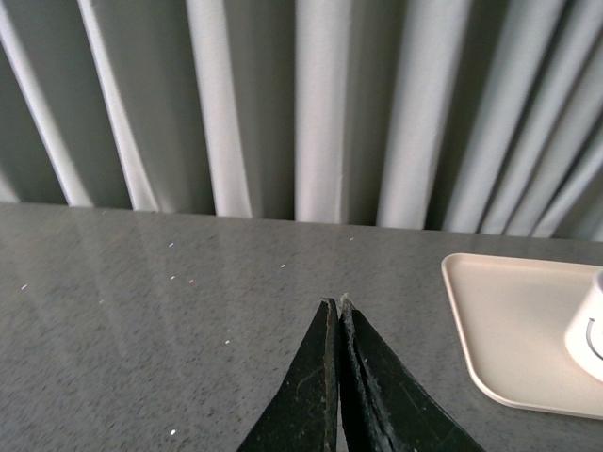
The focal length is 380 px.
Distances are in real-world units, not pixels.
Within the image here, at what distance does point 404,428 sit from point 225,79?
477 mm

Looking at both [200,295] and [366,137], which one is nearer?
[200,295]

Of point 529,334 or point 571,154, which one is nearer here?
point 529,334

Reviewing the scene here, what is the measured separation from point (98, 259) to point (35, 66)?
26.4 centimetres

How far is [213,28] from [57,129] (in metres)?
0.284

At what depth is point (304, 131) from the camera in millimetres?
515

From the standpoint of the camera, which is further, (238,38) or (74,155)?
(74,155)

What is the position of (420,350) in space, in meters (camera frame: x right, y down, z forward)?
(0.124, 0.123, 0.387)

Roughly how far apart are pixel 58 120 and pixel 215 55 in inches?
10.27

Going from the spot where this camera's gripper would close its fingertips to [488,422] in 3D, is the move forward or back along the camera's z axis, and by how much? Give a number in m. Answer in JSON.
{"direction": "forward", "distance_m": 0.222}

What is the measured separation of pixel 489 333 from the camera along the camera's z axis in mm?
409

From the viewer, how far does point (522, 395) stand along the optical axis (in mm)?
344

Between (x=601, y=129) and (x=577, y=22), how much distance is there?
15.5cm

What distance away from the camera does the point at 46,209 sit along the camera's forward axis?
2.038 ft

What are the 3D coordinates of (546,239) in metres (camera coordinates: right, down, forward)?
(0.378, 0.012, 0.572)

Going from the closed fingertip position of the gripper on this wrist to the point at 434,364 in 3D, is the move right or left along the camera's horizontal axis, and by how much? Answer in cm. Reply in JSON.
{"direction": "right", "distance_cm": 12.5}

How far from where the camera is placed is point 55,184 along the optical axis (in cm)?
65.5

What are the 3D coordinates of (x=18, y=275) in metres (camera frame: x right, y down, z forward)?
(-0.365, 0.057, 0.482)

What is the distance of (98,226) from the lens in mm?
580

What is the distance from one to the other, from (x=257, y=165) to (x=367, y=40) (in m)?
0.225

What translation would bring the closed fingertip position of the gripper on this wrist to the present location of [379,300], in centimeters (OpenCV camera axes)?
(8.5, 6.2, 34.9)

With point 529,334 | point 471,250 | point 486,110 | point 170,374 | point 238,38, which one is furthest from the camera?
point 471,250

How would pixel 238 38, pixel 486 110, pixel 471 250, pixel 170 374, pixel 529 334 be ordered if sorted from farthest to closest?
pixel 471 250 > pixel 486 110 > pixel 238 38 > pixel 529 334 > pixel 170 374

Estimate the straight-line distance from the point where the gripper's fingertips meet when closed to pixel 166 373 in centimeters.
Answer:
31.3

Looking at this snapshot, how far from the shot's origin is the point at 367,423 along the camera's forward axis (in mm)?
70

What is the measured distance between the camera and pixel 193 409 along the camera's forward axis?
12.90 inches

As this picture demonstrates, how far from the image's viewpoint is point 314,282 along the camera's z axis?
47.7 cm
